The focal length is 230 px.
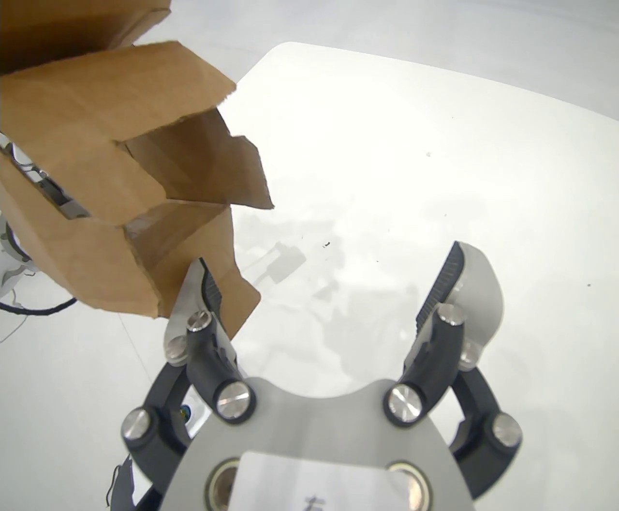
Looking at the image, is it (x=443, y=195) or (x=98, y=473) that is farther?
(x=98, y=473)

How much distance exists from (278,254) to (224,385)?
11.87 inches

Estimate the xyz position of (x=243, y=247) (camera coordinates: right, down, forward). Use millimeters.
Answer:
(-122, 6, 385)

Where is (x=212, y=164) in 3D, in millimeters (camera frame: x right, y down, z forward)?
(-54, -41, 117)

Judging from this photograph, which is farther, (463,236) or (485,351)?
(463,236)

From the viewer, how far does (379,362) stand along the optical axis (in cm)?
27.2

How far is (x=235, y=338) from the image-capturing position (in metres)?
0.331

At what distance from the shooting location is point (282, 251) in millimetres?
362

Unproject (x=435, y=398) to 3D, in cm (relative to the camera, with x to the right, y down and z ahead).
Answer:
(3.2, 4.2, 6.1)

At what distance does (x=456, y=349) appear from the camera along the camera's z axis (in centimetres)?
6.8

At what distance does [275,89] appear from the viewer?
0.522 meters

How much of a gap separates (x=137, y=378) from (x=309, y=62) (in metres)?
1.394

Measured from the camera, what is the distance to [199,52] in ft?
7.613

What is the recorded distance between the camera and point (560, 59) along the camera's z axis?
110.7cm

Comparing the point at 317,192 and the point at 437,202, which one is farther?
the point at 317,192

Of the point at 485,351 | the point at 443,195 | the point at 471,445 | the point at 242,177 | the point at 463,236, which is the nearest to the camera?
the point at 471,445

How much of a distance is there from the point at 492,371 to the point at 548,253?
0.152 metres

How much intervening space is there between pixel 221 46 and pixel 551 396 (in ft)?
10.383

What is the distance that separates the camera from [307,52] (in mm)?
544

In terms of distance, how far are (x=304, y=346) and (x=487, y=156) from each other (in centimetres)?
36.7

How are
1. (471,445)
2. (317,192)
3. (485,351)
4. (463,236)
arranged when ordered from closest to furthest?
(471,445) < (485,351) < (463,236) < (317,192)

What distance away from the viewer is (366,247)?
12.93 inches

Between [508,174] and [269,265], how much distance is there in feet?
1.174
